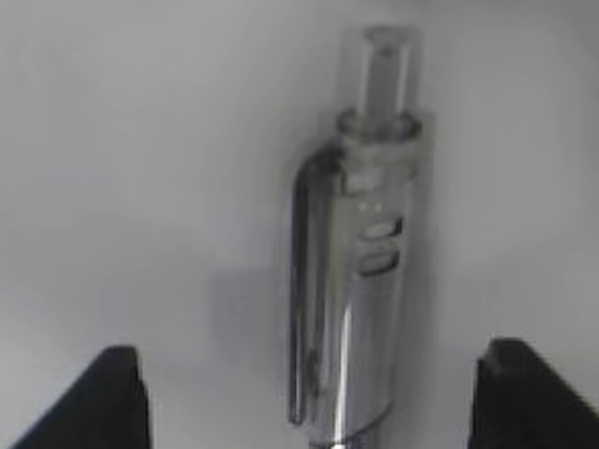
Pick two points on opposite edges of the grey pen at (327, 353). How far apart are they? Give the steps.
Actual size: about 1.6 cm
Endpoints: (287, 350), (396, 360)
Size in the image = sqrt((396 - 287)^2 + (360 - 350)^2) = 109 px
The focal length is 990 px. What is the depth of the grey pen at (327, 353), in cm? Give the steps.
Distance from the camera = focal length * actual size / size in the image = 990 * 1.6 / 109 = 14.5 cm
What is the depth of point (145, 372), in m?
0.152
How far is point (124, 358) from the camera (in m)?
0.114
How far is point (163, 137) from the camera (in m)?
0.136
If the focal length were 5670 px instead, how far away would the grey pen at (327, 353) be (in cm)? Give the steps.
Distance from the camera = focal length * actual size / size in the image = 5670 * 1.6 / 109 = 83.2 cm
